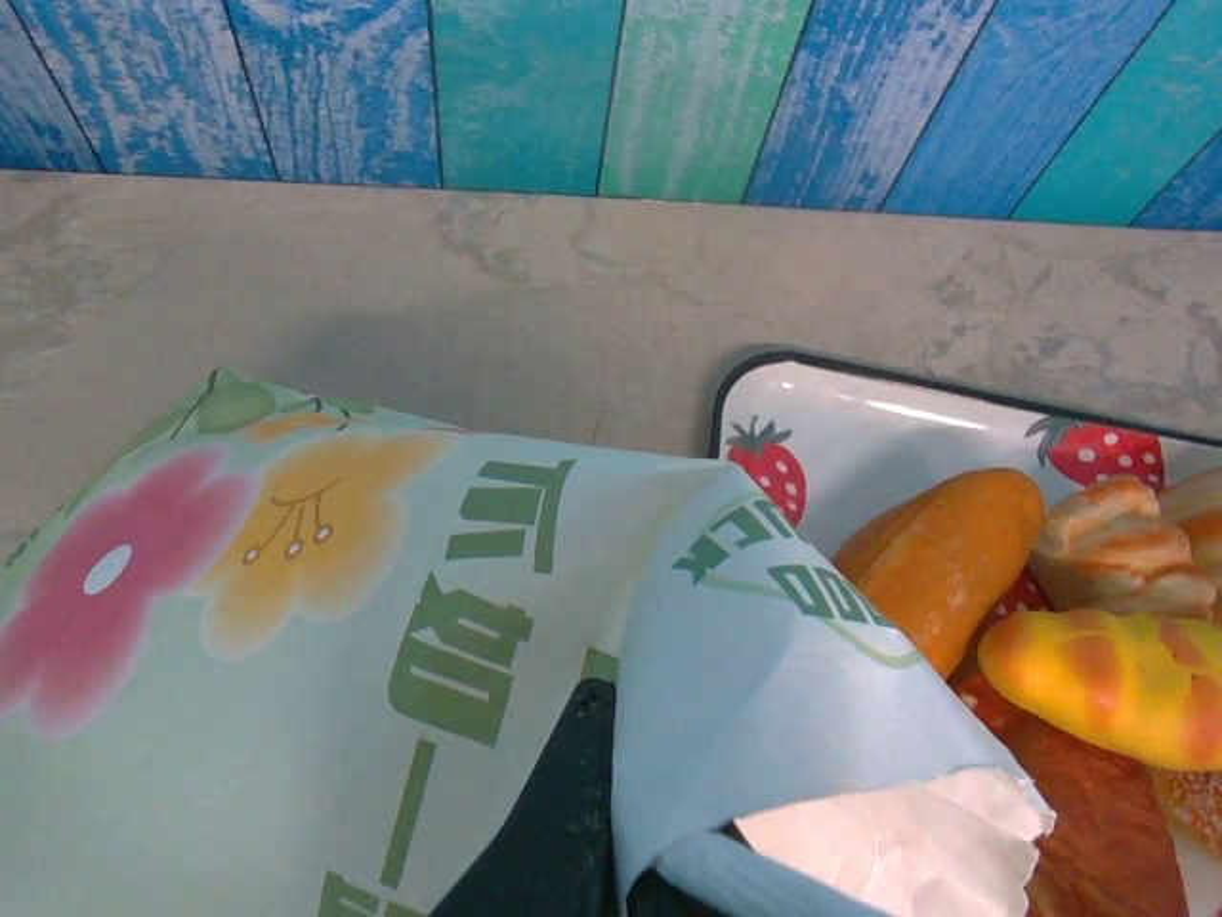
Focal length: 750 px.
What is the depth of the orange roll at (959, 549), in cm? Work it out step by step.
Real size ≈ 5.5 cm
Edges: (910, 498), (1004, 596)
Size in pixels = √((1004 - 910)² + (596 - 498)²) = 136 px
Distance = focal length · real size / size in pixels = 750 · 5.5 / 136 = 30.3 cm
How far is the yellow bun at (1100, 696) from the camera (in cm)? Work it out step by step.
Real size ≈ 5.0 cm
Edges: (1098, 745), (1104, 611)
Size in pixels = √((1104 - 1098)² + (745 - 611)²) = 134 px
Distance = focal length · real size / size in pixels = 750 · 5.0 / 134 = 28.0 cm
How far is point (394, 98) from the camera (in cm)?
40.0
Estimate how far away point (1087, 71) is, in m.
0.41
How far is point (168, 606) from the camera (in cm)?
14.3
